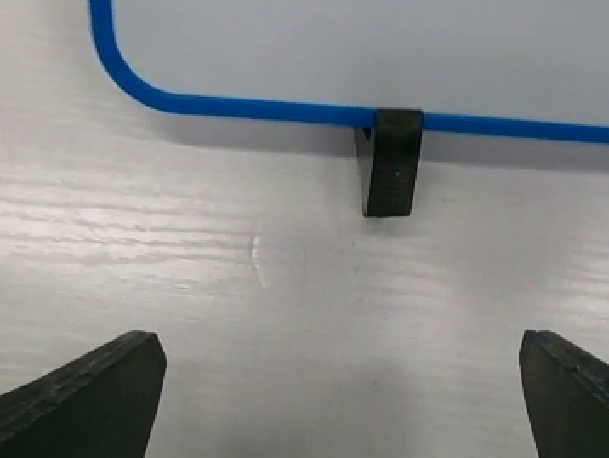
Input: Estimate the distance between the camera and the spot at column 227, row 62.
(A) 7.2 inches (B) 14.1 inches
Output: A
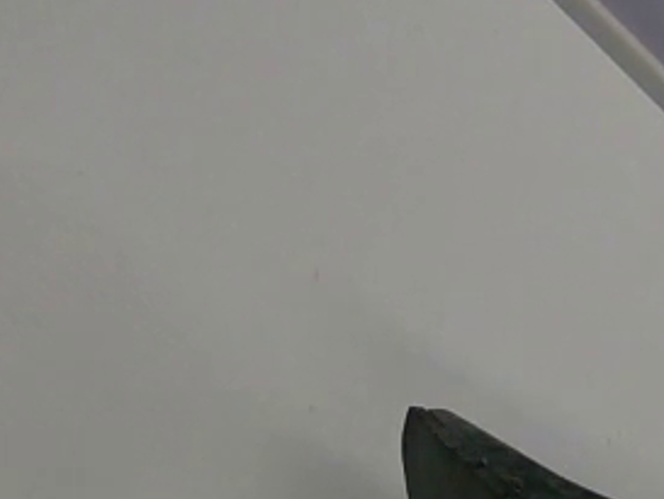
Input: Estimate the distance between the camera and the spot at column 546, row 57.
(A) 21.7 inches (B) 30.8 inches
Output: A
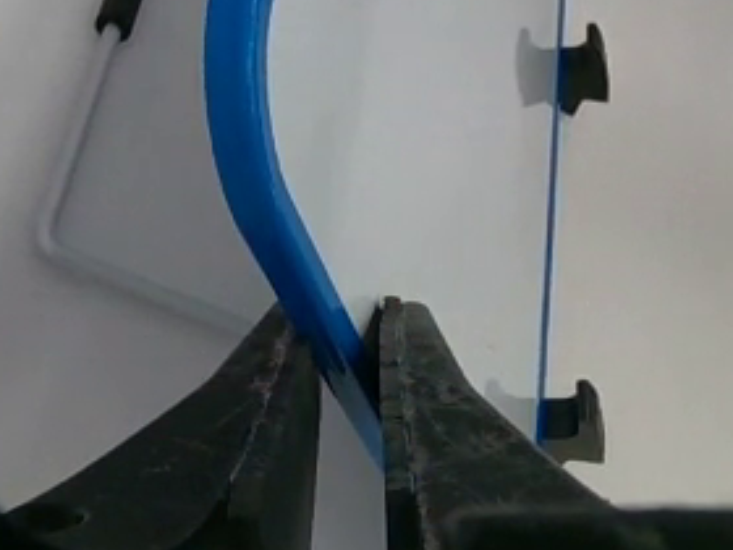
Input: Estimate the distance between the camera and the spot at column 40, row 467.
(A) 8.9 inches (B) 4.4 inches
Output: A
